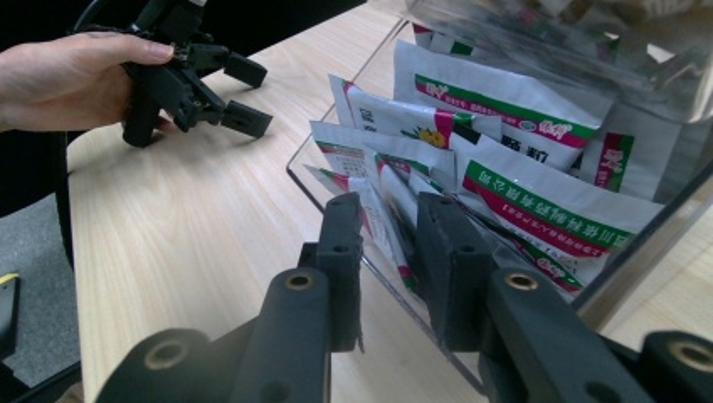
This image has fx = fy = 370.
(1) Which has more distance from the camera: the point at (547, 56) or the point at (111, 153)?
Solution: The point at (111, 153).
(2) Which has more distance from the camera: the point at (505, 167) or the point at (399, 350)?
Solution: The point at (399, 350).
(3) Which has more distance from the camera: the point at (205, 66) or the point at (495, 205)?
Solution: The point at (205, 66).
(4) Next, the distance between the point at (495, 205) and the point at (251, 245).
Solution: About 17.5 centimetres.
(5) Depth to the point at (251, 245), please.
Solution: About 25.0 centimetres.
